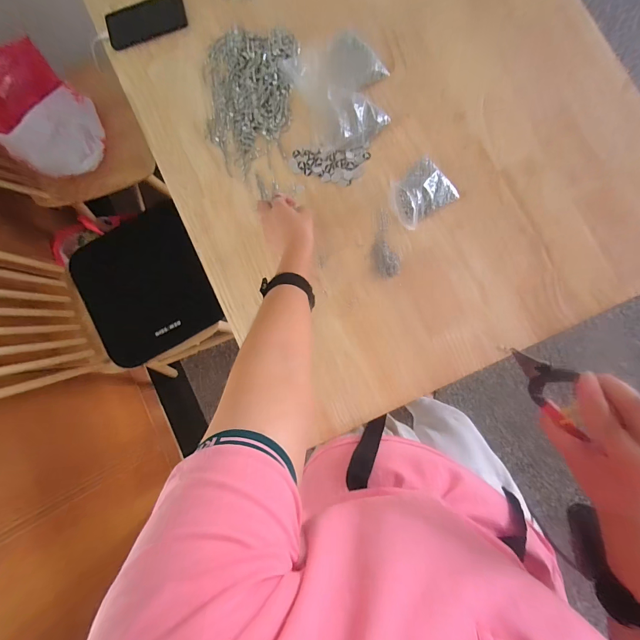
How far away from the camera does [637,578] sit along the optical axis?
10.52 inches

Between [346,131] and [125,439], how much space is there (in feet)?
3.753

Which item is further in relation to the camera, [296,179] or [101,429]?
[101,429]

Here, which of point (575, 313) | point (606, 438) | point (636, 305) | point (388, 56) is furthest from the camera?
point (636, 305)

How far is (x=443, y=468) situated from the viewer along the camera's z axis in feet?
1.394

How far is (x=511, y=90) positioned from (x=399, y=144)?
0.211m

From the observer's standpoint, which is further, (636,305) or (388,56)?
(636,305)

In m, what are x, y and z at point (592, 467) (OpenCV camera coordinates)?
(0.223, 0.121, 0.270)

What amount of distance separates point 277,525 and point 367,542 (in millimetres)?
81

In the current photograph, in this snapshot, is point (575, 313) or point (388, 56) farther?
point (388, 56)

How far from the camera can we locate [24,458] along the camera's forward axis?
772mm

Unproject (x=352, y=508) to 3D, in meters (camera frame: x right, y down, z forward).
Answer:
(0.027, 0.160, 0.280)

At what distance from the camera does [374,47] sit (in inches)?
23.77

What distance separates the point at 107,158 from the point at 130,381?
0.751 meters

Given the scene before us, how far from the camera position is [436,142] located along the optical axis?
0.582 metres

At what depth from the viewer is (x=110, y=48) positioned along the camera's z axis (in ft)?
2.100

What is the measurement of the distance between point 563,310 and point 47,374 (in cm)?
112.4

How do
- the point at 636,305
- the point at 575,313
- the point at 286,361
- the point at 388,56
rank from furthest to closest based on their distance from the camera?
the point at 636,305
the point at 388,56
the point at 575,313
the point at 286,361

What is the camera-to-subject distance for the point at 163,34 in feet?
2.105

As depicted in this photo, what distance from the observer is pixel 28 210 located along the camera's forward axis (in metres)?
1.003

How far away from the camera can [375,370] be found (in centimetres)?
56.6

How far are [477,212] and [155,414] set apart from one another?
1.271 meters

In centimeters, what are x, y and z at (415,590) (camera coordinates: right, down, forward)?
(6.0, 16.9, 20.6)
